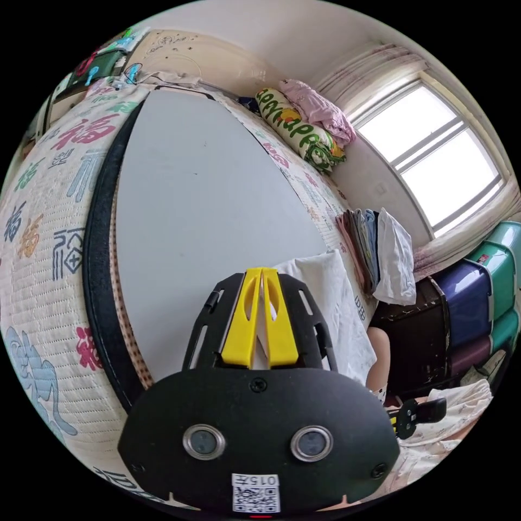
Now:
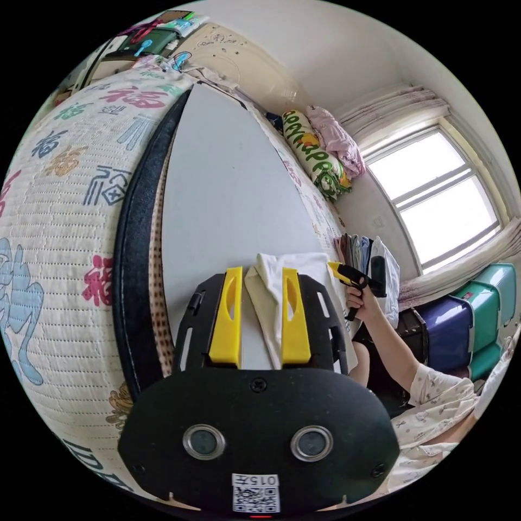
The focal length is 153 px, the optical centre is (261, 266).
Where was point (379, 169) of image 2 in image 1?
[369, 131]
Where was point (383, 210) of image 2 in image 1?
[384, 175]
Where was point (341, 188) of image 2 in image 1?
[334, 158]
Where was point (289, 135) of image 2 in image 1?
[267, 114]
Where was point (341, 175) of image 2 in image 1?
[331, 145]
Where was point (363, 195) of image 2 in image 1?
[359, 162]
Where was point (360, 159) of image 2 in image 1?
[348, 125]
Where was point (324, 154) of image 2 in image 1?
[308, 126]
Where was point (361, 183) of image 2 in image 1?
[354, 150]
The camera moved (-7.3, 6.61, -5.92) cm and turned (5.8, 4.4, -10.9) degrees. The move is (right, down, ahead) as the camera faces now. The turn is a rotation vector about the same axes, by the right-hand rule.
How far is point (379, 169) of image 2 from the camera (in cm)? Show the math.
Same point in image 1: (369, 131)
Lens distortion: too large to triangulate
Estimated depth ≈ 195.1 cm
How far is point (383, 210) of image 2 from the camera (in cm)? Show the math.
Same point in image 1: (384, 175)
Lens distortion: too large to triangulate
Estimated depth ≈ 168.8 cm
